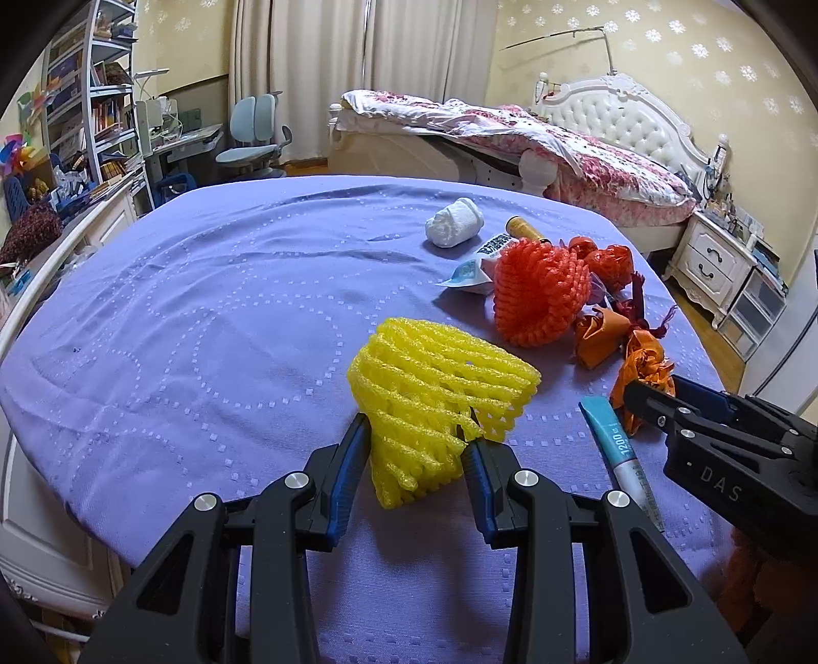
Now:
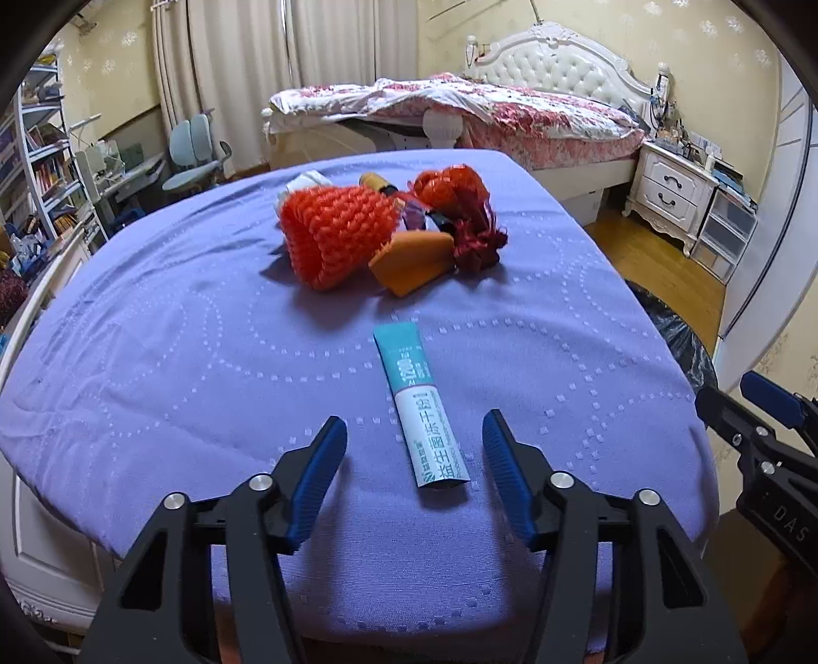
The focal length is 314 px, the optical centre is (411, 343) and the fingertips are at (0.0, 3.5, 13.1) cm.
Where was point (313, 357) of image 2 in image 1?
[531, 420]
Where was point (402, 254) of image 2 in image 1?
[605, 332]
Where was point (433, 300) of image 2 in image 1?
[613, 376]
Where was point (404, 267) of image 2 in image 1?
[598, 342]
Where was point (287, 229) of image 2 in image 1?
[508, 276]
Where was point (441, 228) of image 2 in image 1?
[612, 306]
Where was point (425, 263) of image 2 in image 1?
[608, 340]
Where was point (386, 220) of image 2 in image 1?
[587, 292]
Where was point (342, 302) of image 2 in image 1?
[540, 364]
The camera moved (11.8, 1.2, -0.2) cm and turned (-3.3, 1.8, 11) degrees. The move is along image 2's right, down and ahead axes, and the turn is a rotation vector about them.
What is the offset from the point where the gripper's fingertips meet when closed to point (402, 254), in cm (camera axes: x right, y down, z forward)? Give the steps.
Same point in image 1: (605, 332)
Lens distortion: too large to triangulate
Estimated depth ~ 17.5 cm
Right of the camera = (x - centre x) * depth / focal length = (402 - 411) * 17.5 / 314 = -0.5 cm
Down from the camera = (y - centre y) * depth / focal length = (254 - 343) * 17.5 / 314 = -5.0 cm
Offset = (right, down, depth) - fingertips = (-0.5, -5.0, 17.5) - (0.0, 3.5, 13.1) = (-0.5, -8.5, 4.4) cm
Between the fingers? no
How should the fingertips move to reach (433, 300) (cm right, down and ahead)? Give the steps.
Same point in image 1: (613, 376)
Lens distortion: too large to triangulate
Estimated depth ~ 18.6 cm
Right of the camera = (x - centre x) * depth / focal length = (433 - 411) * 18.6 / 314 = 1.3 cm
Down from the camera = (y - centre y) * depth / focal length = (300 - 343) * 18.6 / 314 = -2.5 cm
Offset = (right, down, depth) - fingertips = (1.3, -2.5, 18.6) - (0.0, 3.5, 13.1) = (1.3, -6.0, 5.5) cm
Between the fingers? no
